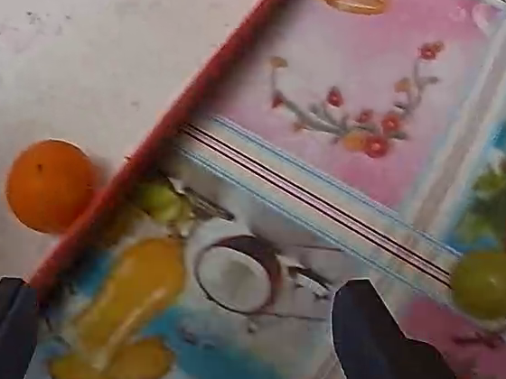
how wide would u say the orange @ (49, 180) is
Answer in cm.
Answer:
A grasp on the orange @ (49, 180) requires a jaw opening of about 3.2cm.
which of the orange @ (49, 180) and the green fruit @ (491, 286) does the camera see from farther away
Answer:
Comparing the green fruit @ (491, 286) and the orange @ (49, 180), the more distant object is the orange.
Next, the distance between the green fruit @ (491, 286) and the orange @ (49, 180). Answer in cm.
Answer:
Measured point to point, the green fruit @ (491, 286) and the orange @ (49, 180) are 16.1cm apart.
